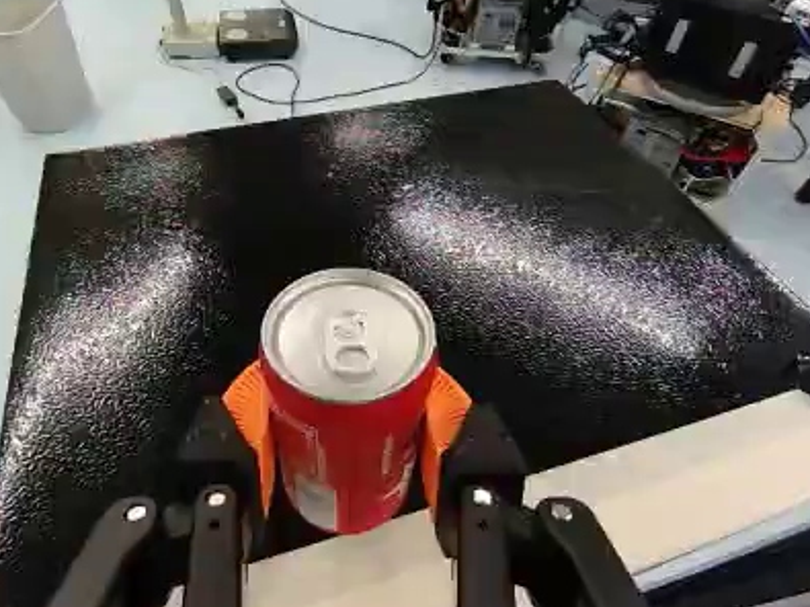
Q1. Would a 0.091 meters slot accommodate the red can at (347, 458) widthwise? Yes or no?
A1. Yes.

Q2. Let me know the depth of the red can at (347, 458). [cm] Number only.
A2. 16.8

